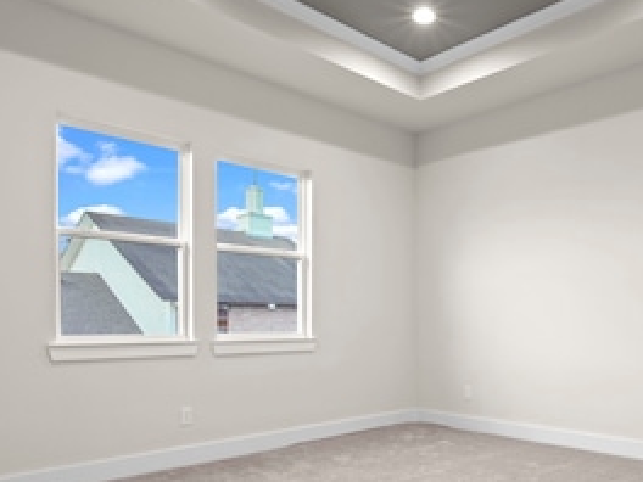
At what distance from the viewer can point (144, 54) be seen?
462 centimetres

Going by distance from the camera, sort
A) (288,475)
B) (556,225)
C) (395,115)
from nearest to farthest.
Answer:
1. (288,475)
2. (556,225)
3. (395,115)

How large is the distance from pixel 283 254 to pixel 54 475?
7.62 ft

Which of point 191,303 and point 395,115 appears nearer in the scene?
point 191,303

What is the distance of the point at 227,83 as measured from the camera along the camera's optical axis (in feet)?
16.5

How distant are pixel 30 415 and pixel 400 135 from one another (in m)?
4.05

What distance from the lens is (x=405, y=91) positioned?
208 inches

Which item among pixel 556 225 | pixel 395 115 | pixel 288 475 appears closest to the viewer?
pixel 288 475

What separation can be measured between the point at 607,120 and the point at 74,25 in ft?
12.3

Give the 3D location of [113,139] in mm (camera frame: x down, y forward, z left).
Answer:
(-632, 4581, 1348)

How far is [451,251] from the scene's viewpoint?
580cm

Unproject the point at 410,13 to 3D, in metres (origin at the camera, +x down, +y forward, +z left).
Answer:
(-1.57, 4.56, -0.68)

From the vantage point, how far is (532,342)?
4945mm

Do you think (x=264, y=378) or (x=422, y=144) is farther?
(x=422, y=144)

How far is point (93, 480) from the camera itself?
398 centimetres

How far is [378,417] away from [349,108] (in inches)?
113

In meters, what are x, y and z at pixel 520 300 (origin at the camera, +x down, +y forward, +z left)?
(0.53, 5.09, -1.76)

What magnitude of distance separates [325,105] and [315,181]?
2.23 feet

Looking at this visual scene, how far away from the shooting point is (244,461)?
4450 mm

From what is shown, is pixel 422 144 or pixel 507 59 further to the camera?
pixel 422 144

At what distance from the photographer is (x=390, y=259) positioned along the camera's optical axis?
5.98 metres

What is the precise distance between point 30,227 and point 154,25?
151cm

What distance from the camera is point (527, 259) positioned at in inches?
200
